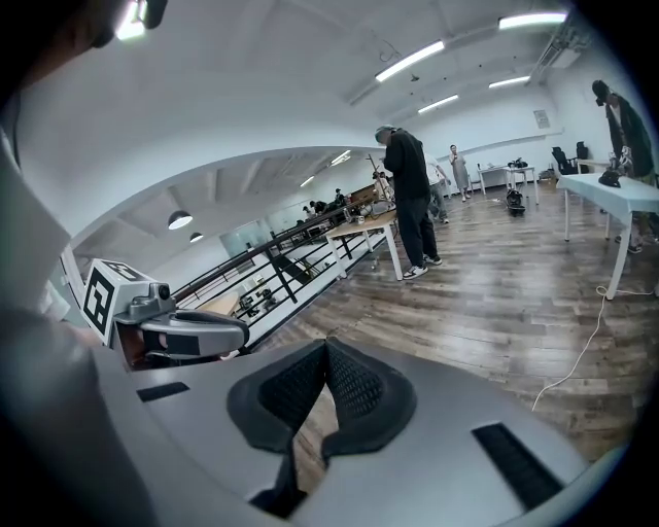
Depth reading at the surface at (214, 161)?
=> around 1.45 m
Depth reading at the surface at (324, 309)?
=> around 1.87 m
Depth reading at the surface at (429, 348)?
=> around 0.88 m
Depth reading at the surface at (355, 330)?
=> around 1.35 m
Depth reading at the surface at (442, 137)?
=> around 3.83 m
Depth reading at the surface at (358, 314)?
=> around 1.54 m
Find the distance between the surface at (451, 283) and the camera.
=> around 1.32 m
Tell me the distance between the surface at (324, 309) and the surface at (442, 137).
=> around 6.69 m
